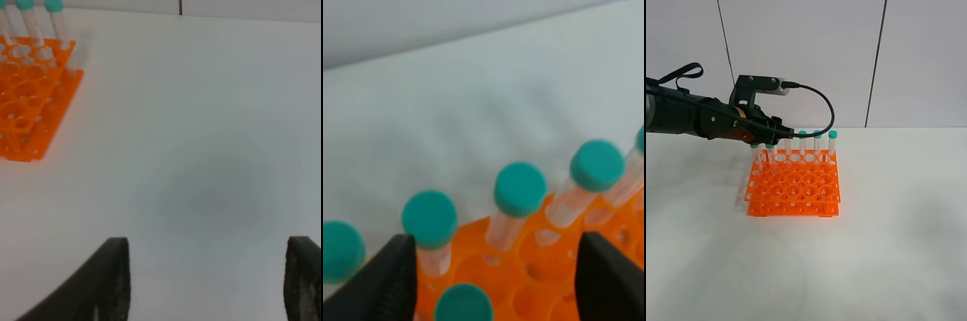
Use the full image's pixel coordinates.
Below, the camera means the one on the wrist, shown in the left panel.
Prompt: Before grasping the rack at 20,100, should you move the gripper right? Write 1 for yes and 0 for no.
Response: 0

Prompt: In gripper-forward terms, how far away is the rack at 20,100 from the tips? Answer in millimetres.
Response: Approximately 340 millimetres.

